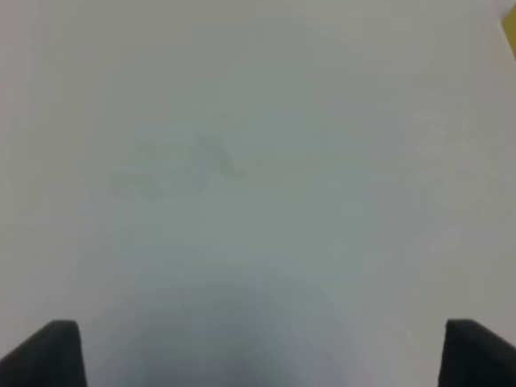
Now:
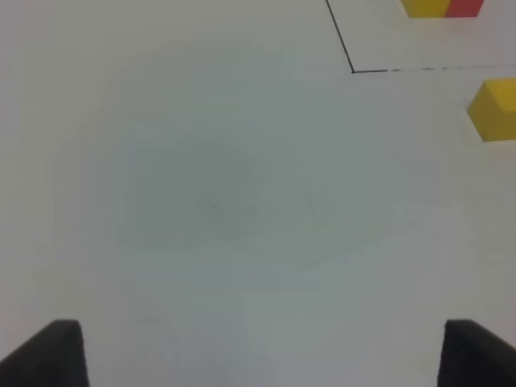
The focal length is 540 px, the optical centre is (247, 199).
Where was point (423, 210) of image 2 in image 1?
[442, 148]
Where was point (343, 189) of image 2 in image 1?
[356, 125]
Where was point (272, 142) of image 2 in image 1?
[277, 67]
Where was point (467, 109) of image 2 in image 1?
[502, 20]
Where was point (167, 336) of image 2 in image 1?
[172, 295]
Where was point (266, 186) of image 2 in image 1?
[271, 123]
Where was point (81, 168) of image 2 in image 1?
[67, 104]
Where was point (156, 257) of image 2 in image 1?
[156, 209]
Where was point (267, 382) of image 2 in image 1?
[275, 340]
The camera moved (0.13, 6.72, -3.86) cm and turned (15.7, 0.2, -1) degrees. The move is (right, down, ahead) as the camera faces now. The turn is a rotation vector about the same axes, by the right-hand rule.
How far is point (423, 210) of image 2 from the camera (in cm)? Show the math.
Same point in image 1: (442, 148)
Lens distortion: small
Corrected for the turn = (442, 148) rotated by (-15.7, -0.2, 1) degrees = (442, 301)
Shift in y = 301 − 210 = 91 px
Pixels from centre = 301 − 199 = 102 px
Depth = (focal length × move down − pixels from centre × move ahead) ÷ shift = (540 × 6.72 − 102 × (-3.86)) ÷ 91 = (3628.8 − (-393.72)) ÷ 91 = 4022.52 ÷ 91 = 44.2 cm
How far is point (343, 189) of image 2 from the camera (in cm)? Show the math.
Same point in image 1: (356, 125)
Lens distortion: small
Corrected for the turn = (356, 125) rotated by (-15.7, -0.2, 1) degrees = (354, 276)
Shift in y = 276 − 189 = 87 px
Pixels from centre = 276 − 199 = 77 px
Depth = (focal length × move down − pixels from centre × move ahead) ÷ shift = (540 × 6.72 − 77 × (-3.86)) ÷ 87 = (3628.8 − (-297.22)) ÷ 87 = 3926.02 ÷ 87 = 45.1 cm
